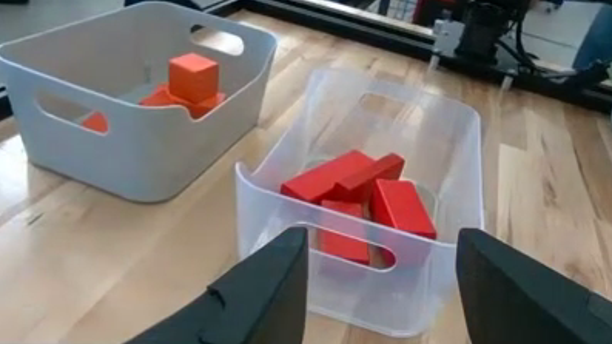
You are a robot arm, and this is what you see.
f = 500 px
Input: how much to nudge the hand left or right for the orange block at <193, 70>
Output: 0.137 meters to the left.
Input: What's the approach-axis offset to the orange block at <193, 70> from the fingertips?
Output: Roughly 0.316 meters.
